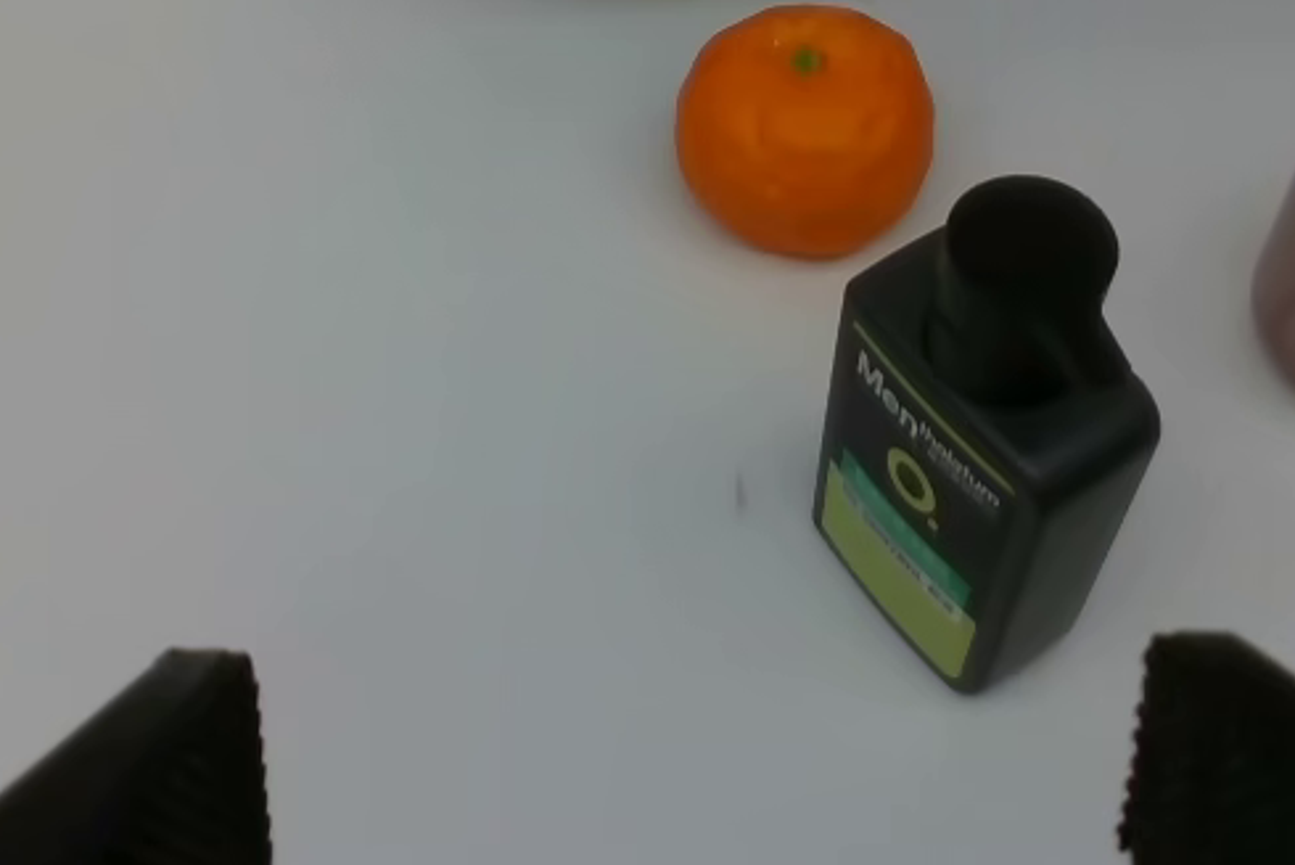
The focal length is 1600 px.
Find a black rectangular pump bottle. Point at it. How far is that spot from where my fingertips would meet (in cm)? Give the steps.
Where the fingertips would meet: pixel (695, 694), depth ~ 12.4 cm
Black rectangular pump bottle: pixel (992, 424), depth ~ 31.5 cm
Forward = object depth - fingertip depth = 31.5 - 12.4 = 19.1 cm
Right of the fingertips ~ 6.3 cm
Down from the fingertips ~ -0.6 cm
Total distance = sqrt(forward**2 + right**2 + down**2) = sqrt(19.1**2 + 6.3**2 + (-0.6)**2) = 20.1 cm
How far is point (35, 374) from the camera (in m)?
0.439
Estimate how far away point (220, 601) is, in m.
0.399
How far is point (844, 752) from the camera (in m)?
0.378
